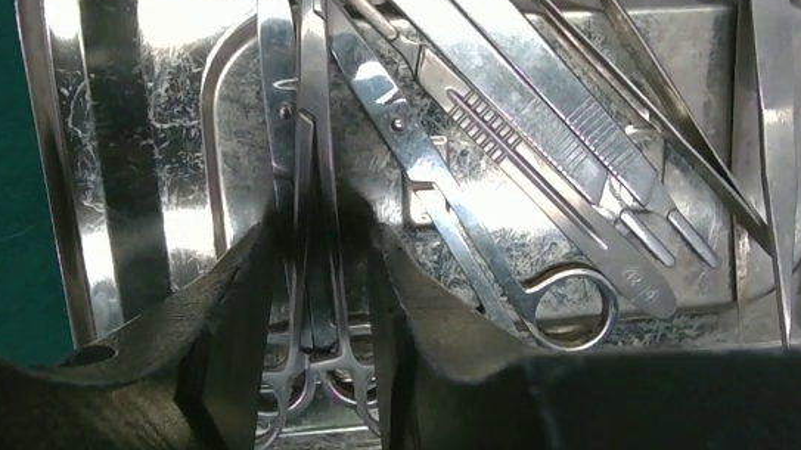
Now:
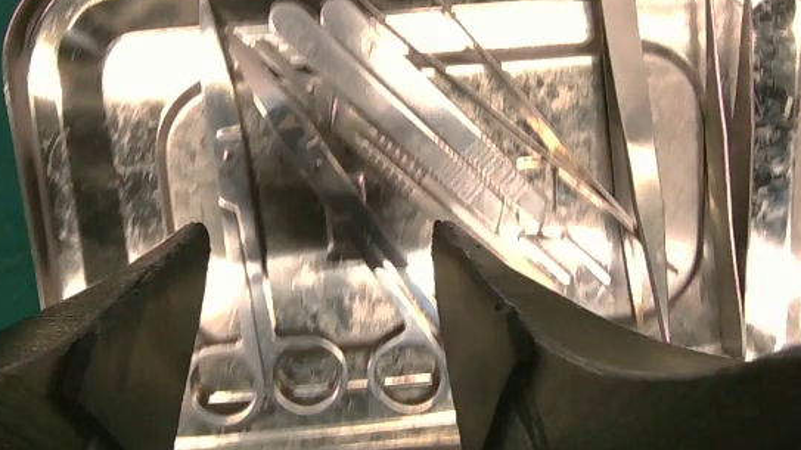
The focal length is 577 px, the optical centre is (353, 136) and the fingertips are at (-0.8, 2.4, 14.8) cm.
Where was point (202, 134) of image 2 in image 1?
[258, 84]
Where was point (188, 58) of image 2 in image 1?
out of view
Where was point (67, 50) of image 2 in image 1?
out of view
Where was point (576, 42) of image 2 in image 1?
out of view
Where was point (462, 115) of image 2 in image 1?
[568, 72]
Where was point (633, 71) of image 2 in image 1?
[776, 23]
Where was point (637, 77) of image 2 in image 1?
[781, 30]
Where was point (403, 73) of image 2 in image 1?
[504, 18]
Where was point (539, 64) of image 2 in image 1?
[661, 12]
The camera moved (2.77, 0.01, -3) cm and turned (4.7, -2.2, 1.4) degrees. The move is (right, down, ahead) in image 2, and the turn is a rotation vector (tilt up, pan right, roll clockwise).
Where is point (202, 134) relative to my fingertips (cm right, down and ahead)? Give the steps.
Match in image 1: (258, 84)
Lens distortion: small
With the camera's turn undone = (258, 84) rotated by (-4.7, 2.2, -1.4) degrees = (280, 134)
Parallax in x = 280 - 202 = 78 px
Pixels from centre = 280 - 353 = -73 px
Depth = (focal length * move right - pixels from centre * move ahead) / parallax = (577 * 2.77 - (-73) * (-3)) / 78 = (1598.29 - 219) / 78 = 1379.29 / 78 = 17.7 cm
Right of the camera = (x - centre x) * depth / focal length = (202 - 353) * 17.7 / 577 = -4.6 cm
Down from the camera = (y - centre y) * depth / focal length = (134 - 136) * 17.7 / 577 = -0.1 cm
Offset = (right, down, depth) - fingertips = (-4.6, -0.1, 17.7) - (-0.8, 2.4, 14.8) = (-3.8, -2.5, 2.9) cm
Between the fingers? no
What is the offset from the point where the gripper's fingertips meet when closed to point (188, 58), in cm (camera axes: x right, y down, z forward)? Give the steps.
Match in image 1: out of view, so can't triangulate
Estimated depth ~ 17.2 cm
Right of the camera = (x - centre x) * depth / focal length = (188 - 353) * 17.2 / 577 = -4.9 cm
Down from the camera = (y - centre y) * depth / focal length = (58 - 136) * 17.2 / 577 = -2.3 cm
Offset = (right, down, depth) - fingertips = (-4.9, -2.3, 17.2) - (-0.8, 2.4, 14.8) = (-4.1, -4.7, 2.4) cm
Between the fingers? no
